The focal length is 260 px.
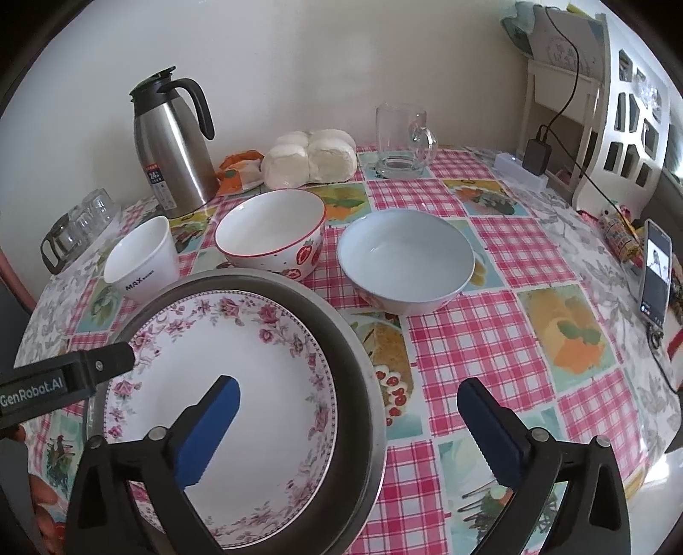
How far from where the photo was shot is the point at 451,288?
19.3 centimetres

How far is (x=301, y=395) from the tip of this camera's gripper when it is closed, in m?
0.047

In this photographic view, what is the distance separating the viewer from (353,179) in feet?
1.306

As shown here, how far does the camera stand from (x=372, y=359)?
20.9cm

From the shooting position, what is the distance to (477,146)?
525mm

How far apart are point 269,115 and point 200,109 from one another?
216 millimetres

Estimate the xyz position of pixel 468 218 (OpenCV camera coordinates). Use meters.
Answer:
(0.164, -0.110, 0.312)

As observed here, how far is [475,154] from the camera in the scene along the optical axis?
1.507 feet

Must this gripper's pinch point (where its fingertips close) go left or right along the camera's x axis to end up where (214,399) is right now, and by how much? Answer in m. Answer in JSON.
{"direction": "left", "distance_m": 0.049}

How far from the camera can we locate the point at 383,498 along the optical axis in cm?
14.1

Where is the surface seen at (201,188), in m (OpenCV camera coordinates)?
(-0.260, -0.201, 0.387)

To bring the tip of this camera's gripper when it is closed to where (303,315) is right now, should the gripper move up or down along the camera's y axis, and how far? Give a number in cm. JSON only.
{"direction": "up", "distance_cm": 2.7}

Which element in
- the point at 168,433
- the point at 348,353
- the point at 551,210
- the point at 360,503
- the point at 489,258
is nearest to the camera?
the point at 168,433

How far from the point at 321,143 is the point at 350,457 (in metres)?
0.392

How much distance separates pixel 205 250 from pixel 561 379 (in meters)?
0.437

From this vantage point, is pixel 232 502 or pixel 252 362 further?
pixel 252 362

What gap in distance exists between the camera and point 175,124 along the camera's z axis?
0.939 feet

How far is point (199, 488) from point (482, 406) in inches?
6.75

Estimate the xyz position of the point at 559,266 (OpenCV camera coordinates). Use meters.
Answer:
(0.276, -0.044, 0.254)

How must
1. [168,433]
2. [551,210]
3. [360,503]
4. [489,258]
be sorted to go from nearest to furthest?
[168,433] → [360,503] → [489,258] → [551,210]

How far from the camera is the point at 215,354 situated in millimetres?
187

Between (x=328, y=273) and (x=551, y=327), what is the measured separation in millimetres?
242

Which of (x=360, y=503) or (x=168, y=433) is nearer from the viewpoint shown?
(x=168, y=433)

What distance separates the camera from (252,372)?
0.177 metres

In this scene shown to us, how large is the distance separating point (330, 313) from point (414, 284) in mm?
92

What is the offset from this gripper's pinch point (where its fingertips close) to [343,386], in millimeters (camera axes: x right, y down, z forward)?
(-3, 12, 15)

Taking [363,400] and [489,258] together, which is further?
[489,258]
